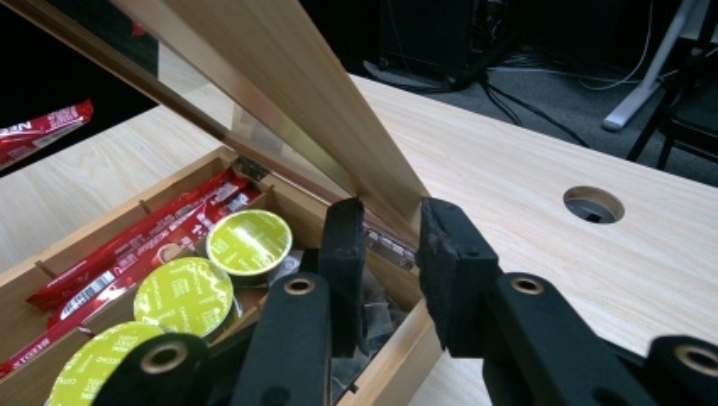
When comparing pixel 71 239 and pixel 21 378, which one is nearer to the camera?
pixel 21 378

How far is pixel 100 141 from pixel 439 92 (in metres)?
1.53

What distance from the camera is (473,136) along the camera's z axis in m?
0.42

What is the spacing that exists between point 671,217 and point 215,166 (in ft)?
1.28

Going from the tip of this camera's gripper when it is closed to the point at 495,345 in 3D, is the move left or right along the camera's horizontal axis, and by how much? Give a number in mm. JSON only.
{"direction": "right", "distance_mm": 17}

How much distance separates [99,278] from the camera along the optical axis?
0.23 m

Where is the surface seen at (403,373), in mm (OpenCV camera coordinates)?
(23, 88, 189)

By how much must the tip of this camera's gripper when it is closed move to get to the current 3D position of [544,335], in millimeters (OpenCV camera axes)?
(20, 14, -56)

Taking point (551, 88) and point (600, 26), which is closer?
point (600, 26)

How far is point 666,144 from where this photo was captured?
1.06m

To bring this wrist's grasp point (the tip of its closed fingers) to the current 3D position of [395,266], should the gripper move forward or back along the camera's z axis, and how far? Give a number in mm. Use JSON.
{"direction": "forward", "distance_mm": 103}

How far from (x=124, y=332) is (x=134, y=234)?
8.8 cm

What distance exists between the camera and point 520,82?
1.78 metres

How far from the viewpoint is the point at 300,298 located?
0.07 metres

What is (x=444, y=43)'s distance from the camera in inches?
62.57

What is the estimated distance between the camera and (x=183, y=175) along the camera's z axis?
28.9cm

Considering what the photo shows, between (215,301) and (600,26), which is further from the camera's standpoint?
(600,26)

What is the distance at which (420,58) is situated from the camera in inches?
66.36

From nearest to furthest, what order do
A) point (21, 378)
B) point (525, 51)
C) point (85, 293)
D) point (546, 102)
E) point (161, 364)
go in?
point (161, 364) < point (21, 378) < point (85, 293) < point (546, 102) < point (525, 51)

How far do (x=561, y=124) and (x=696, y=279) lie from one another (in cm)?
141.3

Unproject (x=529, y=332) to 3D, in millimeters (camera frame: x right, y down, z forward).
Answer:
(27, 20, 58)

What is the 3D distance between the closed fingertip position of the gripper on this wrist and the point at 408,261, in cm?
10.7

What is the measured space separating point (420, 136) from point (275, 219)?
9.50 inches

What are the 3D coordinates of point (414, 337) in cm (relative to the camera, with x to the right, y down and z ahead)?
(2.7, 6.6, 17.9)

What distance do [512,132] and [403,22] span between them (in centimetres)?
135.7

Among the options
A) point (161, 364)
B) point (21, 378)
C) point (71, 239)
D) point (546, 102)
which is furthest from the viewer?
point (546, 102)

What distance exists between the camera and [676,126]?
31.71 inches
